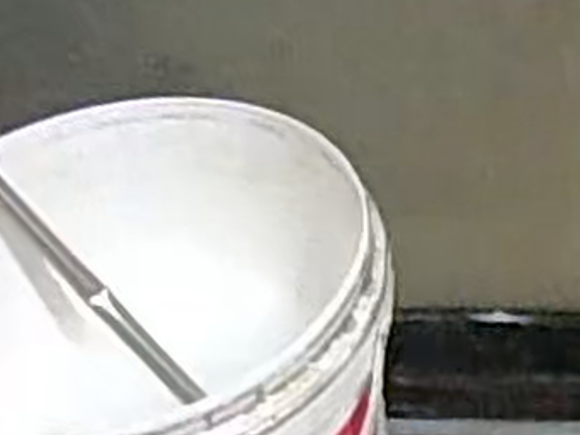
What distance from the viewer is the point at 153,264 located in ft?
2.88

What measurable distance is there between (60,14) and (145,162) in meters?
0.11

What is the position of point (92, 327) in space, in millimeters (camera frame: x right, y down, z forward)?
(-139, 78, 922)

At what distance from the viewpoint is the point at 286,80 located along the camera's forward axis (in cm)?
85.8

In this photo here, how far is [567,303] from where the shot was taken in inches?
37.03

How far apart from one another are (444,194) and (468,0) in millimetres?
153

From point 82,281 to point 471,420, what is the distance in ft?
1.12

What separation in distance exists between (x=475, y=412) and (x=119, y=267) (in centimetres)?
31.6

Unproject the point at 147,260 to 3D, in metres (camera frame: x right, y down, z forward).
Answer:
(-0.096, 0.030, 0.877)

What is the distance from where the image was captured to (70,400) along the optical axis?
0.93 metres

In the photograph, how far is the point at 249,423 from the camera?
2.126 ft

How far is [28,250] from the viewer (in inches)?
34.54

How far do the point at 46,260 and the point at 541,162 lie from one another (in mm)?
340

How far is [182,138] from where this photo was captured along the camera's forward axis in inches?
34.14

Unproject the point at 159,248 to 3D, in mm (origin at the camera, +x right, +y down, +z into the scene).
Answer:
(-88, 22, 878)

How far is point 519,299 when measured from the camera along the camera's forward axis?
0.95 metres

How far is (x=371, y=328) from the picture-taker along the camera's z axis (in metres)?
0.70

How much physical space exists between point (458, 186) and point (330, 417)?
0.838 feet
